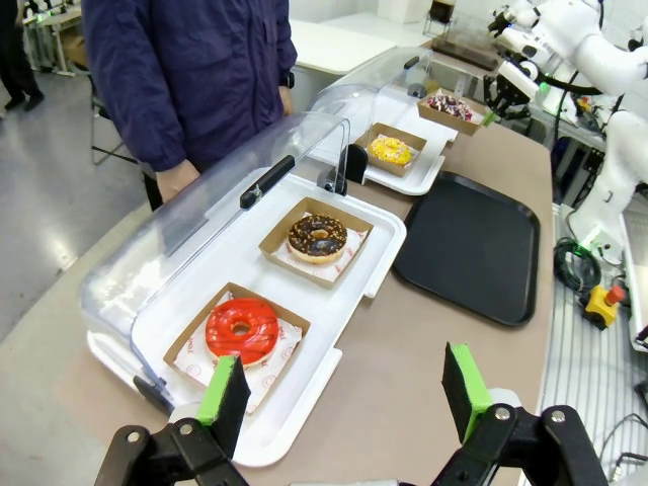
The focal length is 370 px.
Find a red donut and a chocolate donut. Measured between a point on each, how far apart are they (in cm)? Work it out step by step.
Red donut: at (241, 329), depth ≈ 45.0 cm
Chocolate donut: at (318, 237), depth ≈ 57.2 cm
Offset across the image ≈ 15.4 cm
Depth offset = 57.2 − 45.0 = 12.2 cm
Distance = √(offset across the image² + depth offset²) = √(15.4² + 12.2²) = 19.6 cm
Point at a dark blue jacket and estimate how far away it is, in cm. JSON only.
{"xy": [187, 71], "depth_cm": 56.0}
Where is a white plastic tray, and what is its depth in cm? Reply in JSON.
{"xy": [233, 258], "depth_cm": 55.1}
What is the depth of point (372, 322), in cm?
50.7
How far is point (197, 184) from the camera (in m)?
0.407
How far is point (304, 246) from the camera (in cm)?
55.6
